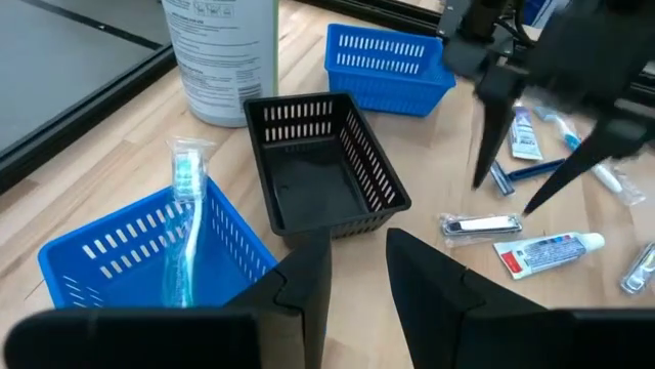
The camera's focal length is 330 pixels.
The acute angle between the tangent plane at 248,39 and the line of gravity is 0°.
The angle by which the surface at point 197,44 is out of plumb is 1°.
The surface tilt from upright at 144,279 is 88°.
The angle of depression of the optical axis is 50°.
